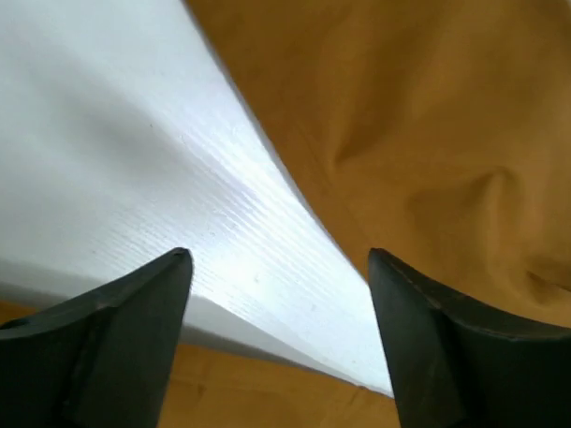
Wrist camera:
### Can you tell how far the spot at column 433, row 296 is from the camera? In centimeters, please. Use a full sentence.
The distance from the camera to the spot at column 433, row 296 is 9 cm.

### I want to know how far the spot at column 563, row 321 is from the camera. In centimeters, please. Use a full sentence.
The spot at column 563, row 321 appears at a camera distance of 30 cm.

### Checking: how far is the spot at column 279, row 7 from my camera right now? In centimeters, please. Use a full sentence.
The spot at column 279, row 7 has a depth from the camera of 17 cm.

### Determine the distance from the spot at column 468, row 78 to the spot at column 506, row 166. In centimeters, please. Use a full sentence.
The estimated distance from the spot at column 506, row 166 to the spot at column 468, row 78 is 6 cm.

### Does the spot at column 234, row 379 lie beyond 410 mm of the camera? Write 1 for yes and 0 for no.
0

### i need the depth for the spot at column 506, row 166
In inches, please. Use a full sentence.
Looking through the camera, the spot at column 506, row 166 is about 9 in away.

